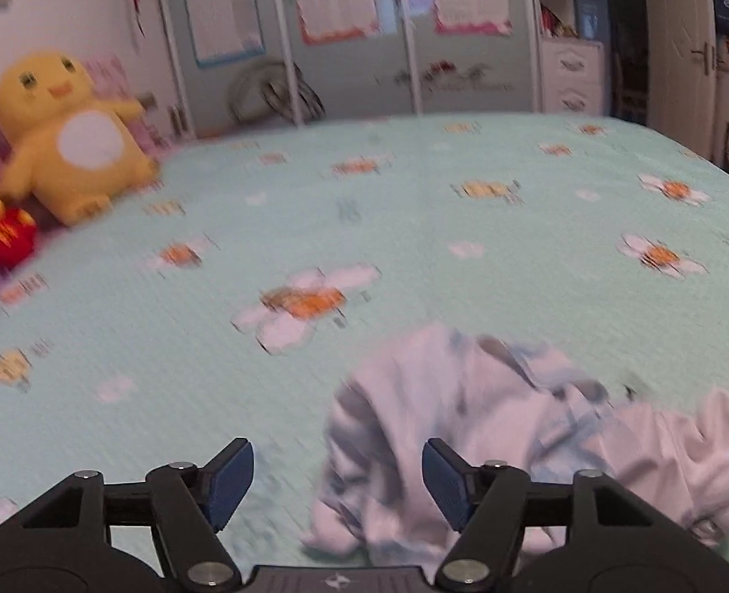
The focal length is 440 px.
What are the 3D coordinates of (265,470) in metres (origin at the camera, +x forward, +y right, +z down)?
(0.318, -0.079, 0.137)

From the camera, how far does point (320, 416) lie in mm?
364

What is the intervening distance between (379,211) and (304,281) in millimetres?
238

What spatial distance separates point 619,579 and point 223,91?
2.649 meters

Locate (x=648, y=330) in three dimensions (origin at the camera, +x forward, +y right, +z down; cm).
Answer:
(40.8, 31.8, 2.9)

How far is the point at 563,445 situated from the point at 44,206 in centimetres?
135.0

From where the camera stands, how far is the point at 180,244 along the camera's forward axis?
0.735 metres

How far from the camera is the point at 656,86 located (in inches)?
93.78

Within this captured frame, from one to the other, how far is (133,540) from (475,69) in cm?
242.8

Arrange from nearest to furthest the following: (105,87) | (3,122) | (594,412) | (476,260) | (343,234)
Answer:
(594,412) → (476,260) → (343,234) → (3,122) → (105,87)

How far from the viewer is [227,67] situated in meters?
2.148

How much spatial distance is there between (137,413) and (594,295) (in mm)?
531

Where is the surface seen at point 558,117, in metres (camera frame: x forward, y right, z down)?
(1.364, 0.706, -0.661)

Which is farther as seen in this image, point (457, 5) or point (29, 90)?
point (457, 5)

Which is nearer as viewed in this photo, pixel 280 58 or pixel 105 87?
pixel 105 87

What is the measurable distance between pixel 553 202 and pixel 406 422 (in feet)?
2.070

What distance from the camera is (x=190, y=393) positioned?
1.327 ft

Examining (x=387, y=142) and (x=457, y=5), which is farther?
(x=457, y=5)

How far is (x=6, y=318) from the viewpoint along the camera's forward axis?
60.0cm

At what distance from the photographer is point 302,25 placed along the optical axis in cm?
201.6

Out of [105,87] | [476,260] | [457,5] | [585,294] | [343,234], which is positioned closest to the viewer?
[585,294]

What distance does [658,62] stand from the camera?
2272mm

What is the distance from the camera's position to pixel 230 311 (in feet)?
1.730
